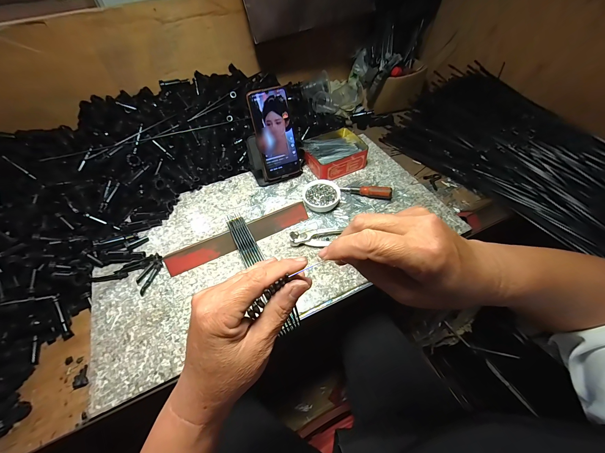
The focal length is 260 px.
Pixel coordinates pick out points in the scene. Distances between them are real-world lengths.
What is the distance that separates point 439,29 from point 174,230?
2.827 ft

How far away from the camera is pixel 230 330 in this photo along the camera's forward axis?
0.556 feet

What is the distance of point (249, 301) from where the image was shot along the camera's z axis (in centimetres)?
17.6

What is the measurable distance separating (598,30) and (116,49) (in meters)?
0.909

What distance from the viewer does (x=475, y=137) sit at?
1.821ft

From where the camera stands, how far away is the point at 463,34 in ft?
2.178

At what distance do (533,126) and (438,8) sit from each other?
452 millimetres

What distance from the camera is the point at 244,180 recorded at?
0.584 meters

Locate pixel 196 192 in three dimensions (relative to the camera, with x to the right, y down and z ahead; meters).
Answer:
(-0.232, -0.075, 0.568)

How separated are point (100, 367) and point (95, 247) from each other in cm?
20.1

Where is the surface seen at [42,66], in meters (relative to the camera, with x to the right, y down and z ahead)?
(-0.523, -0.320, 0.517)

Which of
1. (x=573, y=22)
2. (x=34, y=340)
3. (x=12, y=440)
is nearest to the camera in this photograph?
(x=12, y=440)

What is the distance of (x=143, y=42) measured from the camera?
22.32 inches

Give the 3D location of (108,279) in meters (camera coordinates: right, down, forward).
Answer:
(-0.326, 0.090, 0.433)

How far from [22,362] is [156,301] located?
197 mm

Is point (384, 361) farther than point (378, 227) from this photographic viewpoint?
Yes

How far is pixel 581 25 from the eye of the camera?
466 millimetres

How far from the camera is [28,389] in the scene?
0.366 meters

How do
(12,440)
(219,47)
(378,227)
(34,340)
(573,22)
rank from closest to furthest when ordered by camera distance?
(378,227) < (12,440) < (34,340) < (573,22) < (219,47)

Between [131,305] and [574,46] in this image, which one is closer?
[131,305]

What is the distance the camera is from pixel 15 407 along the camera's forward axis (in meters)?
0.350

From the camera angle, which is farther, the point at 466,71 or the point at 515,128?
the point at 466,71

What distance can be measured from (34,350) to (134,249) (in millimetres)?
195
